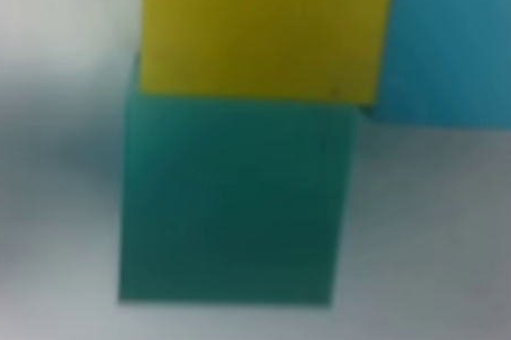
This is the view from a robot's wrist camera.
**Would a ruler show the teal cube located at (236,196) as wider than 7.5cm?**
no

**I'm wondering how far the blue cube located at (481,0) is from the teal cube located at (236,196).**
Approximately 5.5cm.

